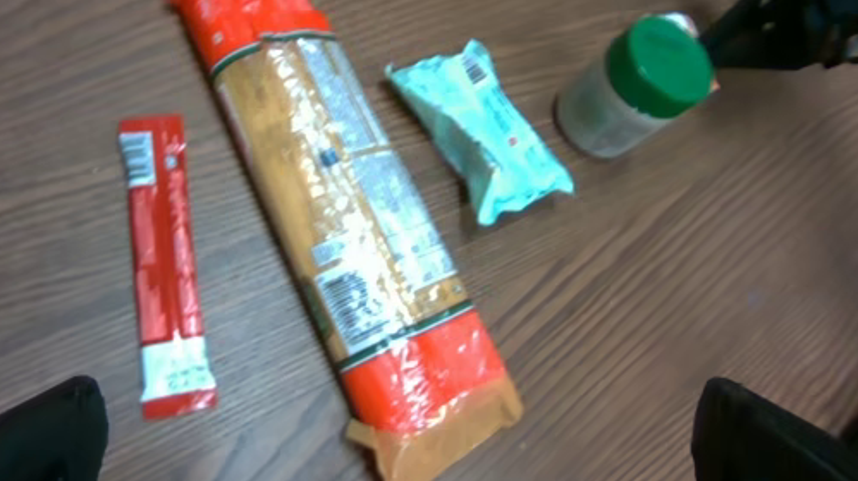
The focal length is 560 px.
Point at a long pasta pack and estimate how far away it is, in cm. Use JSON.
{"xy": [430, 390], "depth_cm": 27.9}
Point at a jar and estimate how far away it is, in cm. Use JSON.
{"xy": [649, 81], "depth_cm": 34.3}
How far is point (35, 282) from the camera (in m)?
0.266
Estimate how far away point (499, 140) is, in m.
0.356
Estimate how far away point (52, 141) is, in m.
0.293
